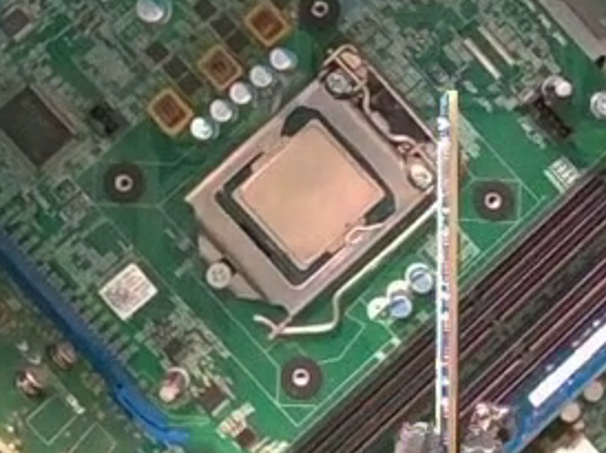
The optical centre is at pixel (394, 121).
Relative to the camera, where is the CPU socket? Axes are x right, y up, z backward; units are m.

(-0.019, -0.018, -0.248)

